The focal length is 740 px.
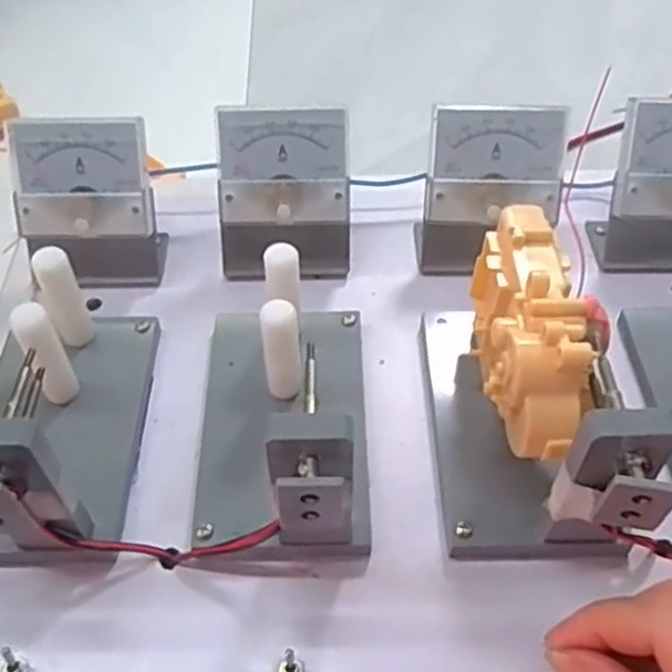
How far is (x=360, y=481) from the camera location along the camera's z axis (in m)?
0.305

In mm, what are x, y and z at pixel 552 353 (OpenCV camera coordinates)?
(73, 6, 252)

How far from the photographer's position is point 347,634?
10.58 inches

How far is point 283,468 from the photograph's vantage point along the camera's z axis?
22.8 centimetres

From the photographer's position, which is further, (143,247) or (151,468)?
(143,247)

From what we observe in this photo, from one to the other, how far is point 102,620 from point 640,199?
0.303 meters

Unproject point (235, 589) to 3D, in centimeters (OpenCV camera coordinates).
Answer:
(-3.8, 9.5, 27.8)

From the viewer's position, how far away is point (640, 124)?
0.353 m

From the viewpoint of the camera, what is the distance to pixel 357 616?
27.3cm

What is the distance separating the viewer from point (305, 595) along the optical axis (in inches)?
10.93

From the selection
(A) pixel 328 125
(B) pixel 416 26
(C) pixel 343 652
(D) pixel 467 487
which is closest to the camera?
(C) pixel 343 652

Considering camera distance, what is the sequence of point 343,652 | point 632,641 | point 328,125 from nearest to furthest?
point 632,641 → point 343,652 → point 328,125

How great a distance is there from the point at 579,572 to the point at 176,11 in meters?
0.638

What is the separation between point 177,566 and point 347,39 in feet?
1.700

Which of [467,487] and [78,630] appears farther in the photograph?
[467,487]

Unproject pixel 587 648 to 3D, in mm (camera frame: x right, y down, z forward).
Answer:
(82, 102, 245)

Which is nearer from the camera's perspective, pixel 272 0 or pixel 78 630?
pixel 78 630

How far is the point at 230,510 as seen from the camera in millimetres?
289

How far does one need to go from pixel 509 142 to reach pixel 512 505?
0.171 metres

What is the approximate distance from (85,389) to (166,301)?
0.213 feet

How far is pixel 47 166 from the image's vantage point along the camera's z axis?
1.150 feet

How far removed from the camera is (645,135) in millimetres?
356

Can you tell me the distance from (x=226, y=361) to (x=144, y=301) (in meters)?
0.063
